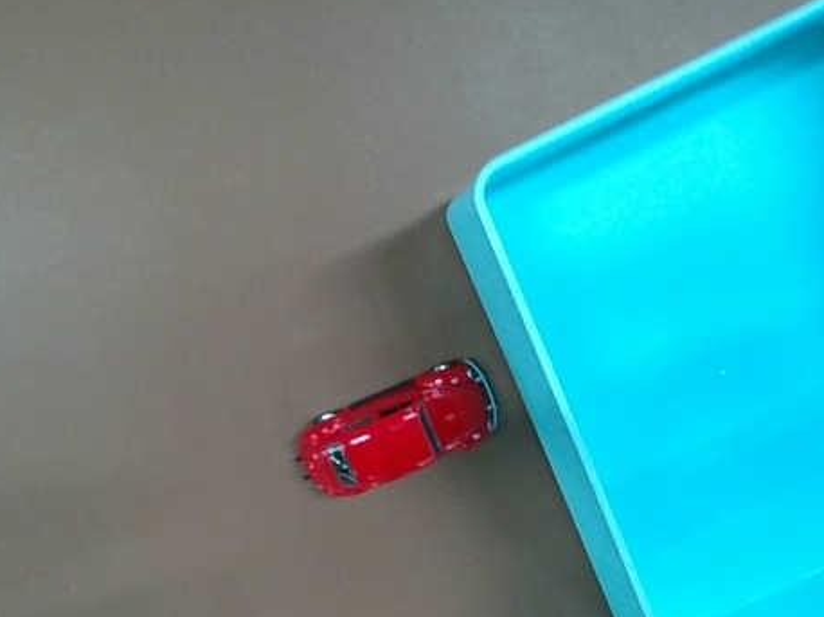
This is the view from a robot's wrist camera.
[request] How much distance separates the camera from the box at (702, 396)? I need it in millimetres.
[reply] 400 mm
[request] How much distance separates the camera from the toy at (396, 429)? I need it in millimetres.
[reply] 364 mm
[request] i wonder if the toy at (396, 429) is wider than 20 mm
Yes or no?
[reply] Yes
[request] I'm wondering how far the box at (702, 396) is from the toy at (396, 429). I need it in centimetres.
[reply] 18.6 cm
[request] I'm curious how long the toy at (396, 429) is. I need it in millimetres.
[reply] 112 mm
